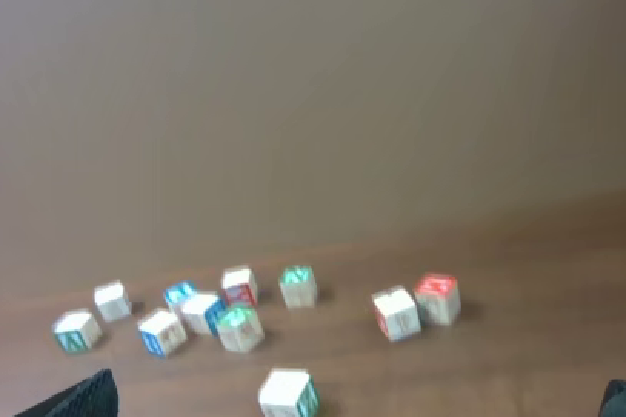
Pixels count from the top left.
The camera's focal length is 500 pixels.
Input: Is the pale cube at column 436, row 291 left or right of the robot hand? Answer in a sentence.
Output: In the photo, the pale cube at column 436, row 291 is found to the right of the gripper.
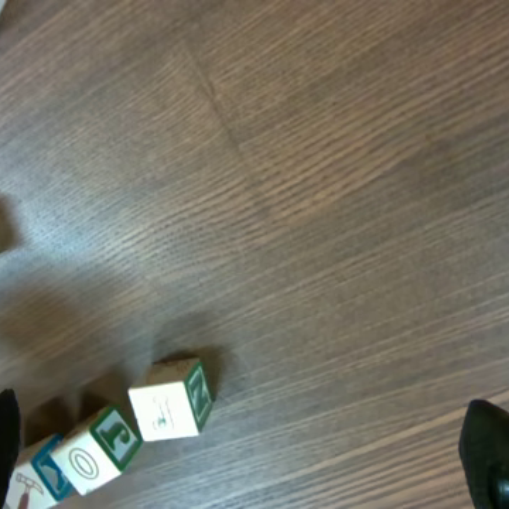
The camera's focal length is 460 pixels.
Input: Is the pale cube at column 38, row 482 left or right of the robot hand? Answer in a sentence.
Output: In the photo, the pale cube at column 38, row 482 is found to the left of the gripper.
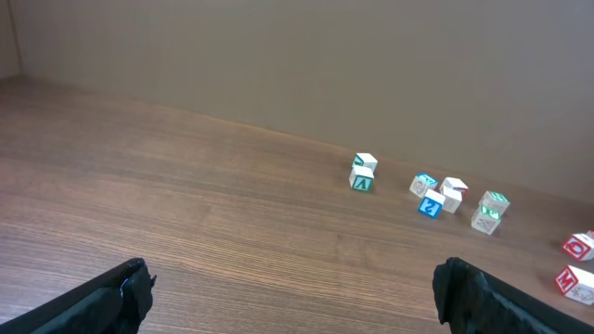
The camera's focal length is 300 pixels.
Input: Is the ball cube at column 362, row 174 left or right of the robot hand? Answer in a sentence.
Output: In the photo, the ball cube at column 362, row 174 is found to the right of the gripper.
